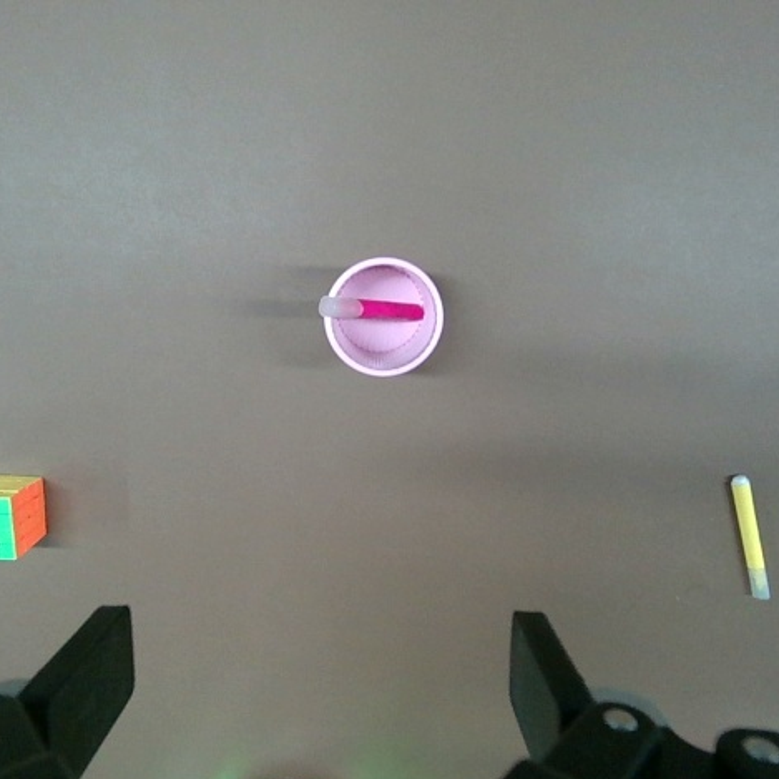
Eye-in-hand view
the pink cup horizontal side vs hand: Right.
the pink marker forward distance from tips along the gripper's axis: 32 centimetres.
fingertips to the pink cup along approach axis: 43 centimetres.
